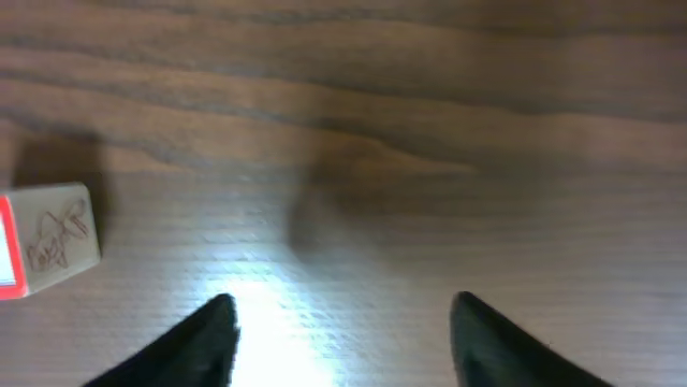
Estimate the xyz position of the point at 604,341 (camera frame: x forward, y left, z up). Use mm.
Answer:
(130, -100, -56)

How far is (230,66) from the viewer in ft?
0.396

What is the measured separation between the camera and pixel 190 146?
124mm

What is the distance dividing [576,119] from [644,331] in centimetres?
8.4

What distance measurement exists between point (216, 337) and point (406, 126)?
3.44 inches

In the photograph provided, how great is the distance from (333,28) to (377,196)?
60mm

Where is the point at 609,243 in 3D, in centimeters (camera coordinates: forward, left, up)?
(12.6, -9.8, -1.9)

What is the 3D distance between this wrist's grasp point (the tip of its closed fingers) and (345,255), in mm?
35

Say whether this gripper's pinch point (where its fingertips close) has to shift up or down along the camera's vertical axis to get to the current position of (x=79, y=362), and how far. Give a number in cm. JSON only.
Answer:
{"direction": "down", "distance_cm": 3.1}

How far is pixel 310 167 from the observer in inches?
4.89

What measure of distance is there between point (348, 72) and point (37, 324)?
151mm

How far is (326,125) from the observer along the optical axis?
123 mm

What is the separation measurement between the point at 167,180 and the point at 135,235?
0.025 m

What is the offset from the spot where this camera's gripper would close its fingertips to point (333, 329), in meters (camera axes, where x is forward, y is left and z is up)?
(0.036, 0.002, -0.017)

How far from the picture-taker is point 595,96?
0.120m

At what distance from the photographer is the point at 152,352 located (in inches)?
2.59

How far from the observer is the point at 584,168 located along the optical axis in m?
0.123

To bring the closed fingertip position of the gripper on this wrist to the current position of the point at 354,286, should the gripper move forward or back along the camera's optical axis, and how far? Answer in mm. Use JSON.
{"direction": "forward", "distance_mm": 34}

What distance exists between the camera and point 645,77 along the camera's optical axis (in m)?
0.119

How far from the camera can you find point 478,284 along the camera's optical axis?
12.8 cm

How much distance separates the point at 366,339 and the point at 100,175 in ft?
0.377

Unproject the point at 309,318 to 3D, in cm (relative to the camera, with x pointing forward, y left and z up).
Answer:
(13.1, 1.1, -4.8)
